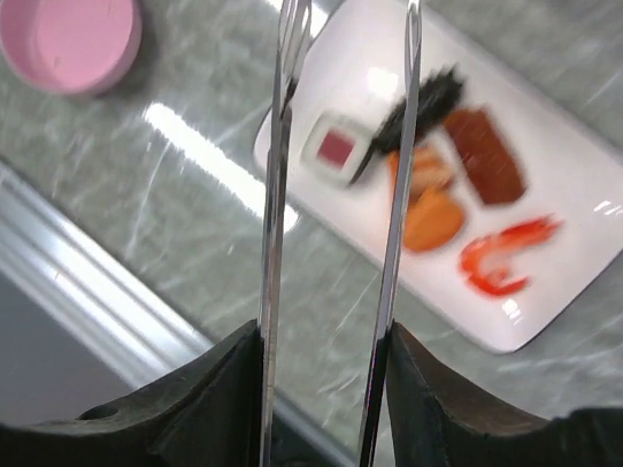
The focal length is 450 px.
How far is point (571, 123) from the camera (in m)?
0.294
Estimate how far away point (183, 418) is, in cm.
7.4
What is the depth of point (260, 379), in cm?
13.4
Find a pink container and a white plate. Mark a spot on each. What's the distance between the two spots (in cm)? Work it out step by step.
Pink container: pixel (67, 46), depth ≈ 37.0 cm
White plate: pixel (579, 181), depth ≈ 30.3 cm
Offset in the image plane ≈ 40.7 cm
Depth offset = 37.0 - 30.3 = 6.7 cm
Straight-line distance = √(offset in the image plane² + depth offset²) = √(40.7² + 6.7²) = 41.2 cm
